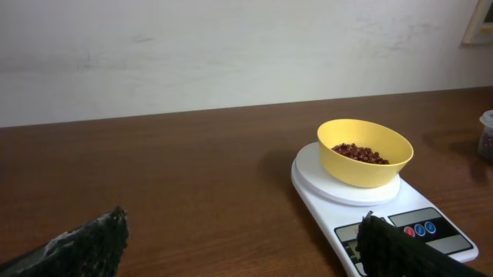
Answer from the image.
What's the forward offset of the round pale-yellow plastic bowl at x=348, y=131 from the fingertips along the tool axis? A rough figure will do. Answer in a sentence.
I'd say 28 centimeters.
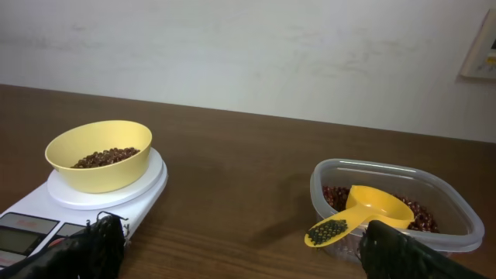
What's the forward offset of the yellow scoop from the fingertips along the tool axis? A rough figure will do. Answer in a sentence.
I'd say 16 centimeters.
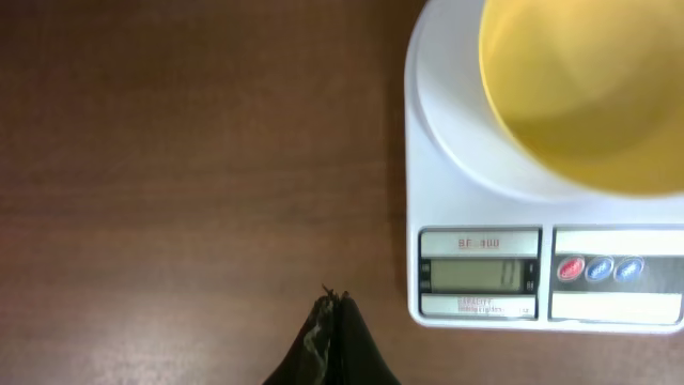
What's the forward offset of the round pale-yellow plastic bowl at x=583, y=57 from the fingertips along the tool axis? A rough figure will do. Answer in a sentence.
I'd say 11 centimeters.
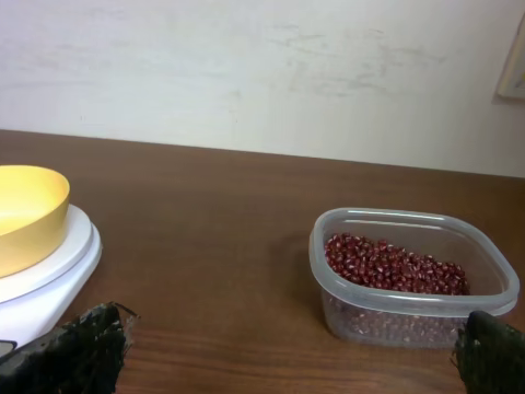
What's the forward offset of the pale-yellow bowl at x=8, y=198 from the fingertips along the tool axis? A rough figure will do. Answer in a sentence.
I'd say 22 centimeters.
